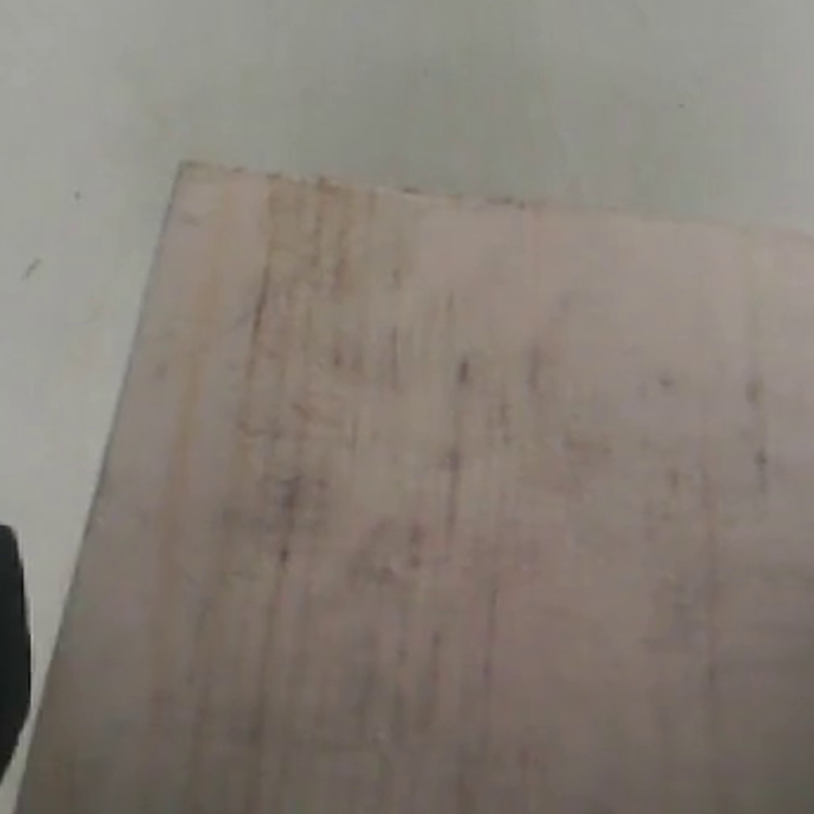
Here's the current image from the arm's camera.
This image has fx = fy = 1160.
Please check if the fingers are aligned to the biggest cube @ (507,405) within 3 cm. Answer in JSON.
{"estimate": true}

